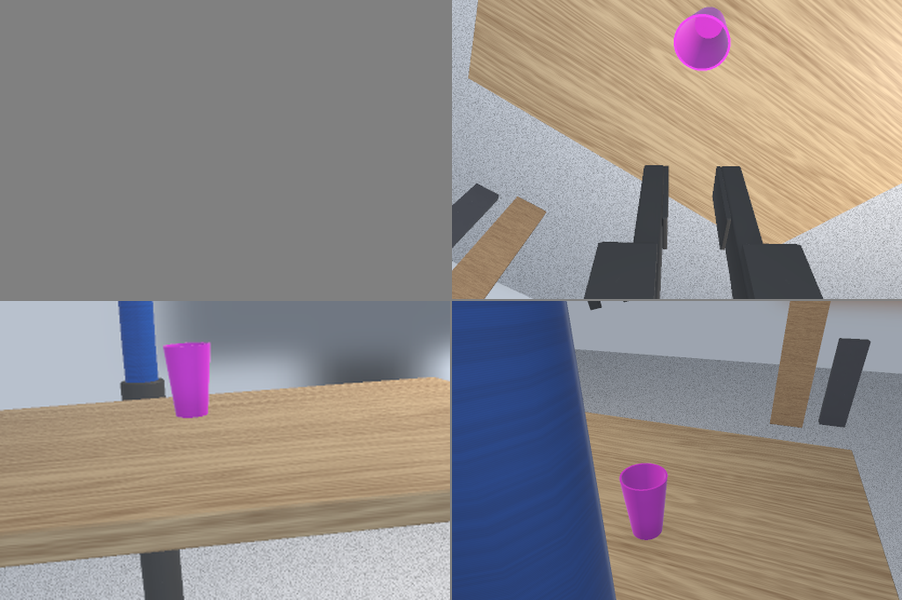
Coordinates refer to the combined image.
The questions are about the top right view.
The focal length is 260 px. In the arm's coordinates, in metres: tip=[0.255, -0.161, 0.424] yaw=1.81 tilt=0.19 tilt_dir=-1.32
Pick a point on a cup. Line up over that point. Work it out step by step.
Cup: pixel (703, 40)
Where the gripper would land: (722, 24)
Offset right in the picture ≈ -0.026 m
Offset up in the picture ≈ -0.022 m
Picture right, in the arm's axes = (cos(yaw), sin(yaw)) = (cos(1.81), sin(1.81)) = (-0.237, 0.972)
Picture up, in the arm's axes = (-sin(yaw), cos(yaw)) = (-0.972, -0.237)
Move = offset right · picture right + offset up · picture up = -0.026 · (-0.237, 0.972) + (-0.022) · (-0.972, -0.237) = (0.028, -0.020) m
New position = tip + move = (0.255, -0.161) + (0.028, -0.020) = (0.283, -0.181) m
Distance to move = √(0.028² + (-0.020)²) = 0.034 m
Lined up before the move (within 0.02 m)? 0.034 ≥ 0.02, so no
